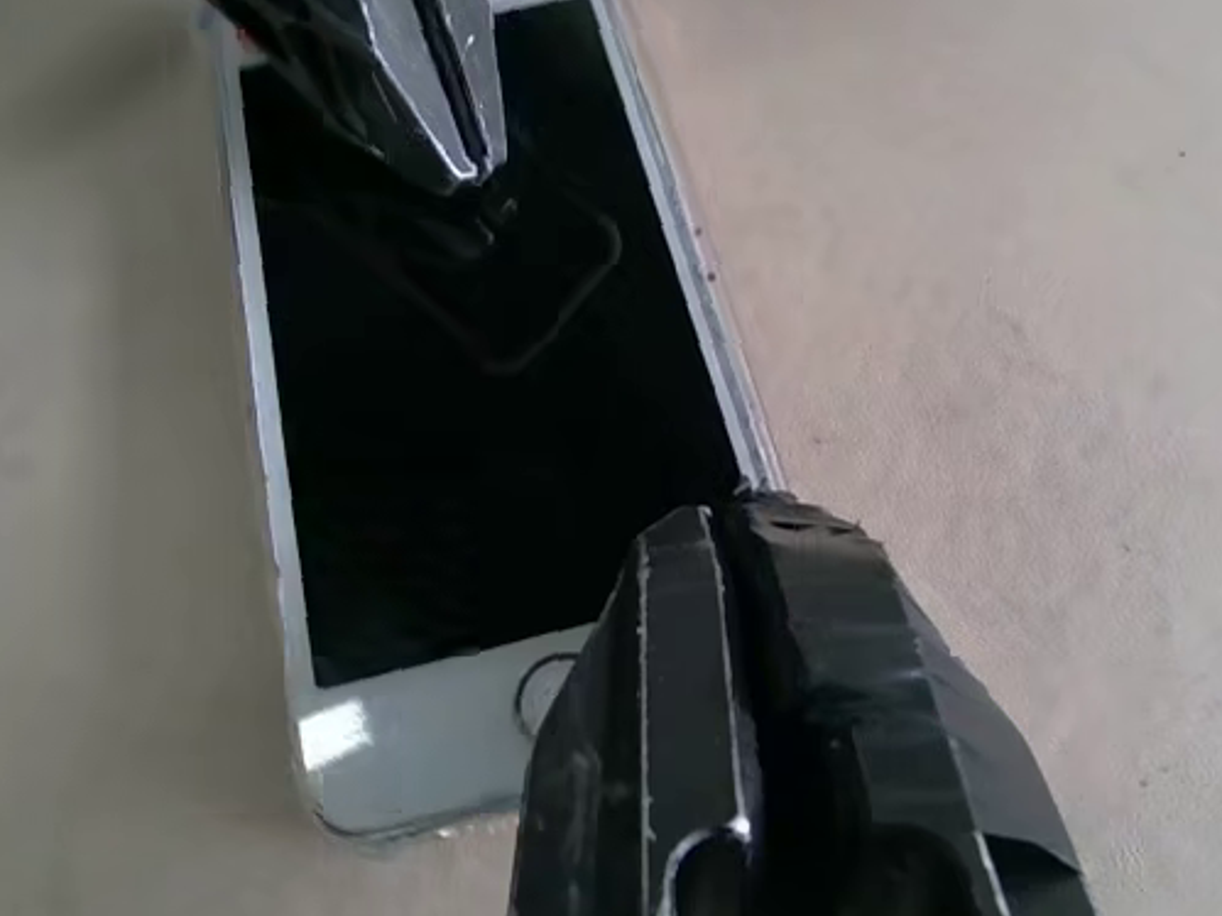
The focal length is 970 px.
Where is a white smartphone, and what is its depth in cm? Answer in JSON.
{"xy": [454, 508], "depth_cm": 11.0}
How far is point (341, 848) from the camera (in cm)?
10.4
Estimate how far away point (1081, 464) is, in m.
0.123
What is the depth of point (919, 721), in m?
0.060
